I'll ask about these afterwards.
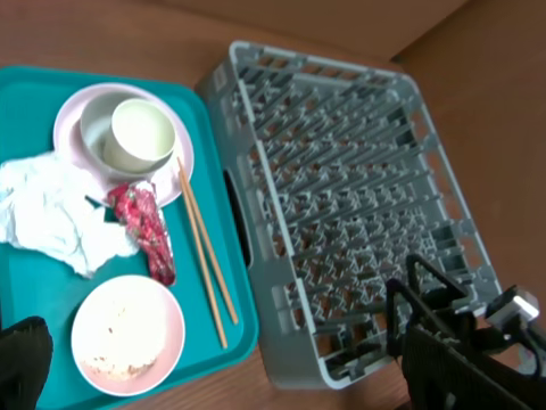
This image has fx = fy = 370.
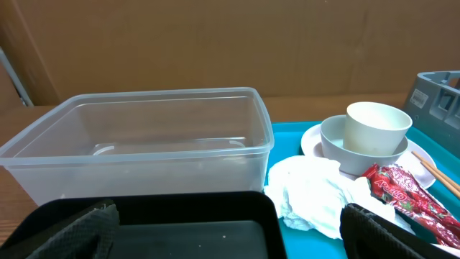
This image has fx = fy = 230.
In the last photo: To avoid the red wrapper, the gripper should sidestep left.
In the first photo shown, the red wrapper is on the left.
